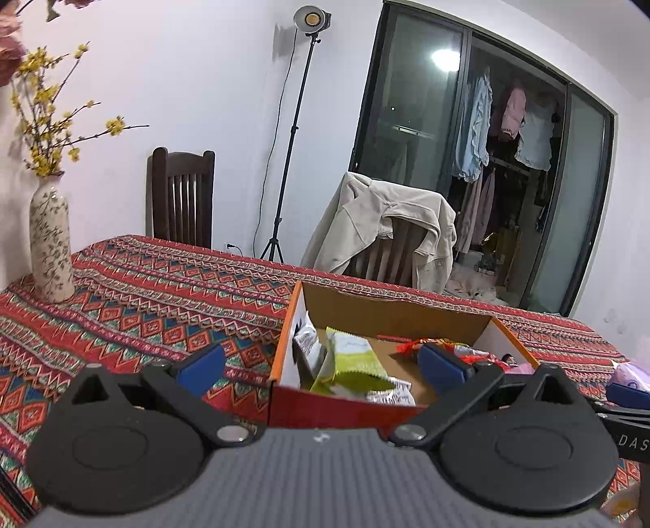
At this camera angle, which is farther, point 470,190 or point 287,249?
point 470,190

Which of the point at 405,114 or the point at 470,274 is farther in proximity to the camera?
the point at 470,274

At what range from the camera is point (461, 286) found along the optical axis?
3.255 metres

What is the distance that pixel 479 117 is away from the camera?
2.161 m

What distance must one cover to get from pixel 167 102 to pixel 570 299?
3.189 metres

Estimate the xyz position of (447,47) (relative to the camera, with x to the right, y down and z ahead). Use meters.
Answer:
(0.909, -1.607, 1.614)

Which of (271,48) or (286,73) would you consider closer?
(271,48)

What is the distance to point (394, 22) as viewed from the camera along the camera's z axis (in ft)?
5.119

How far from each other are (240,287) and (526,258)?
12.125ft

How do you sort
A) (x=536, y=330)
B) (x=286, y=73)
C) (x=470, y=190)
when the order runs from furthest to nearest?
(x=470, y=190) → (x=286, y=73) → (x=536, y=330)

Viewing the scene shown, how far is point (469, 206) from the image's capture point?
2.943 metres

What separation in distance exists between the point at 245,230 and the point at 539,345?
1.532 m

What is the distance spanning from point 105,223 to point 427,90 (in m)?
2.080

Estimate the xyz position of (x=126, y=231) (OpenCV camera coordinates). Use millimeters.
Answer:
(-520, -103, 681)

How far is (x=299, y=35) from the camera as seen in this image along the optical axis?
1.450m

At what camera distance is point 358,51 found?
158.2 cm

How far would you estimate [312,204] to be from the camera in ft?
6.142

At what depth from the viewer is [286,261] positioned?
1951mm

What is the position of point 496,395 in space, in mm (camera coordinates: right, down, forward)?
(57, 41, 81)

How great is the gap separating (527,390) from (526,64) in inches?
111.93

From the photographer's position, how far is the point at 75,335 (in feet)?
0.934

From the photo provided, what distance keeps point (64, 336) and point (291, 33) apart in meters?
1.925

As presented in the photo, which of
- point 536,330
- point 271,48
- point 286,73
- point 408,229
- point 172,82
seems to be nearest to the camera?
point 536,330
